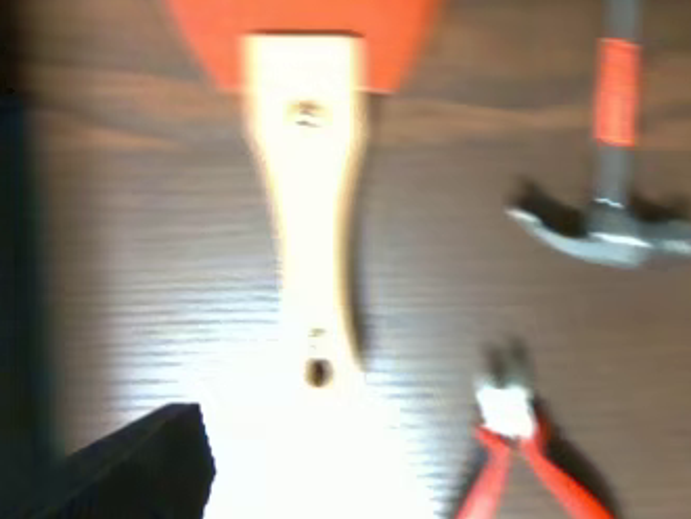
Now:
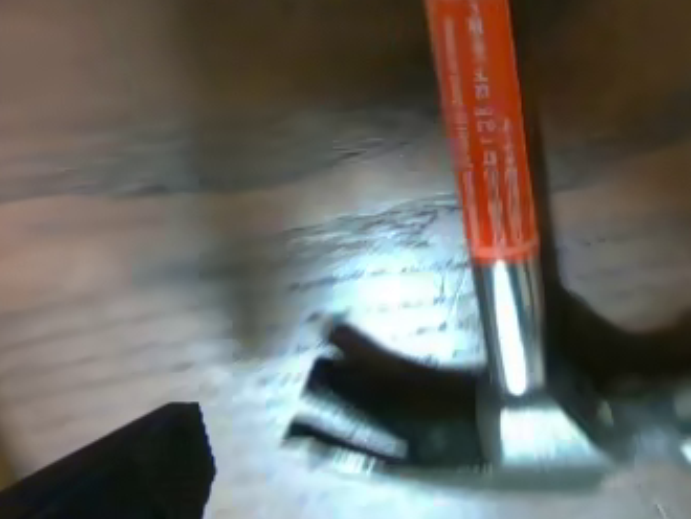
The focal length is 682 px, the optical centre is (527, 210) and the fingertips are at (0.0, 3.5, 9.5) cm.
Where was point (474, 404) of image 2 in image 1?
[580, 222]
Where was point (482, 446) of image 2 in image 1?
[584, 230]
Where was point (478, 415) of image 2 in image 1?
[585, 221]
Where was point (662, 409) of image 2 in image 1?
[670, 230]
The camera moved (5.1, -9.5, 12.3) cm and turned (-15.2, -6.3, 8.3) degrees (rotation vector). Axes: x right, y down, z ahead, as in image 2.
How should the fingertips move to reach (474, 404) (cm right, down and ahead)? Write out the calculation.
Match in image 1: (580, 222)
Lens distortion: small
Without the rotation = (580, 222) rotated by (15.2, 6.3, -8.3) degrees = (647, 23)
Parallax in y = 23 - 404 = -381 px
Pixels from centre = 23 - 210 = -187 px
Depth = (focal length * move down - pixels from centre * move ahead) / parallax = (682 * (-9.5) - (-187) * 12.3) / (-381) = (-6479 - (-2300.1)) / (-381) = -4178.9 / (-381) = 11.0 cm
Right of the camera = (x - centre x) * depth / focal length = (474 - 527) * 11.0 / 682 = -0.9 cm
Down from the camera = (y - centre y) * depth / focal length = (404 - 210) * 11.0 / 682 = 3.1 cm
Offset = (right, down, depth) - fingertips = (-0.9, 3.1, 11.0) - (0.0, 3.5, 9.5) = (-0.9, -0.4, 1.5) cm
Between the fingers? no
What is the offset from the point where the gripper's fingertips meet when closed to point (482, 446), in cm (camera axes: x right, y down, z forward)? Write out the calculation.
Match in image 1: (584, 230)
Lens distortion: small
Without the rotation = (584, 230) rotated by (15.2, 6.3, -8.3) degrees = (652, 31)
Parallax in y = 31 - 446 = -415 px
Pixels from centre = 31 - 210 = -179 px
Depth = (focal length * move down - pixels from centre * move ahead) / parallax = (682 * (-9.5) - (-179) * 12.3) / (-415) = (-6479 - (-2201.7)) / (-415) = -4277.3 / (-415) = 10.3 cm
Right of the camera = (x - centre x) * depth / focal length = (482 - 527) * 10.3 / 682 = -0.7 cm
Down from the camera = (y - centre y) * depth / focal length = (446 - 210) * 10.3 / 682 = 3.6 cm
Offset = (right, down, depth) - fingertips = (-0.7, 3.6, 10.3) - (0.0, 3.5, 9.5) = (-0.7, 0.1, 0.8) cm
Between the fingers? maybe
